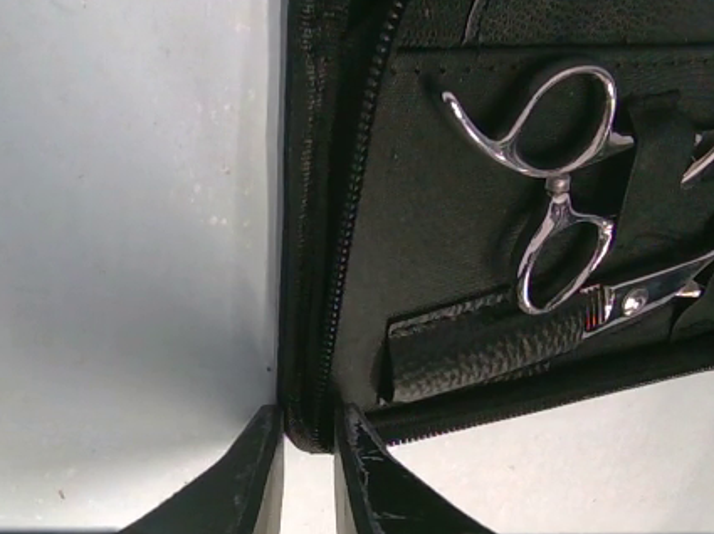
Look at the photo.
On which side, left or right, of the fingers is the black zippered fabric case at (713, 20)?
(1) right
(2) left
(1)
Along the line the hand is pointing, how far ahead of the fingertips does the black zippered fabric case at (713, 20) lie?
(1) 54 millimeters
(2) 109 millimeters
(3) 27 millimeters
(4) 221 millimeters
(1)
